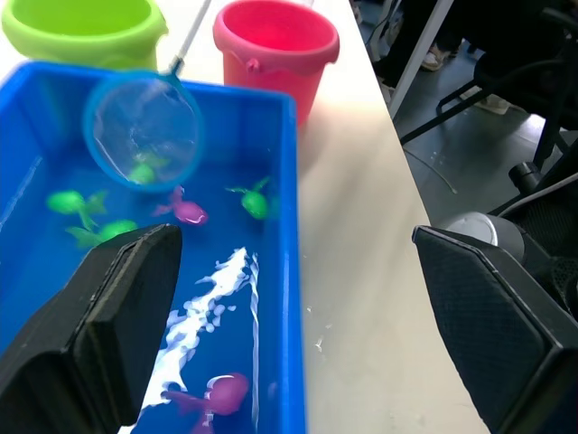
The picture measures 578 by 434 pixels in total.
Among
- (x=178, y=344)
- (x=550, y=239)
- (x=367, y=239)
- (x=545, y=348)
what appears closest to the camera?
(x=545, y=348)

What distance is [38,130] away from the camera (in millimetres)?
241

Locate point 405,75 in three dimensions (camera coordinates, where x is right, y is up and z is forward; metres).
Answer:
(0.365, 0.436, 1.087)

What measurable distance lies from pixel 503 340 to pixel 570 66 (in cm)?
111.4

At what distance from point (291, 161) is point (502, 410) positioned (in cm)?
18.3

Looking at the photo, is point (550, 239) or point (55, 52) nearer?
point (55, 52)

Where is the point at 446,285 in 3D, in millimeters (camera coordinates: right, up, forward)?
(37, -16, 82)

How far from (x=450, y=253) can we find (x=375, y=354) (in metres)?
0.182

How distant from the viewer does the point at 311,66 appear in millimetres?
307

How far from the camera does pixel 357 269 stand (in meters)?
0.282

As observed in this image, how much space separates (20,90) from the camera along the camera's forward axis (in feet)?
0.728

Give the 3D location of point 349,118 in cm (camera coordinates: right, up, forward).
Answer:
(7.3, 11.5, 41.7)

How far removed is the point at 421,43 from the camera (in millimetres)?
1019

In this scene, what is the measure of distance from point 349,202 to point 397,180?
0.227 feet

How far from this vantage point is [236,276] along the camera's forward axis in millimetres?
237

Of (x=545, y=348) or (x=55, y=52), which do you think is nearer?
(x=545, y=348)

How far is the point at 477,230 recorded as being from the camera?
0.448 meters

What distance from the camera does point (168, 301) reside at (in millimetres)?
86

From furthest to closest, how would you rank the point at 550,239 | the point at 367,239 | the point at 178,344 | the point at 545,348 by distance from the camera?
the point at 550,239 > the point at 367,239 > the point at 178,344 > the point at 545,348

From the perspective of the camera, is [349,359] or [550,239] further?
[550,239]

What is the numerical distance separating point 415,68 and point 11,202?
3.658 ft

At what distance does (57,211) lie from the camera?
0.778 ft

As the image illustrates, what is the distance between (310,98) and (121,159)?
0.191 metres
